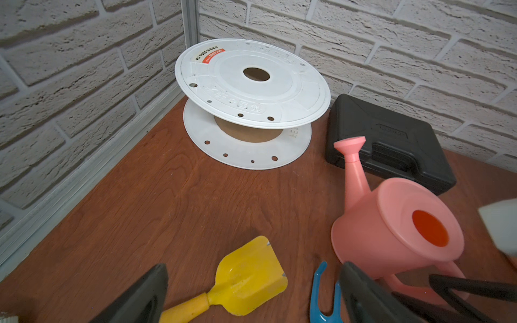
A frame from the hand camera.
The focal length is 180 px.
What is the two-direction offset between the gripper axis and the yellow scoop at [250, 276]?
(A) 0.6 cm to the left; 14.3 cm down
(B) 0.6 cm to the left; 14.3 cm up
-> A
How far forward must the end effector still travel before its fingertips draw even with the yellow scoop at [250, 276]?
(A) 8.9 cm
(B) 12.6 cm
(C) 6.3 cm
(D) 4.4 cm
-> A
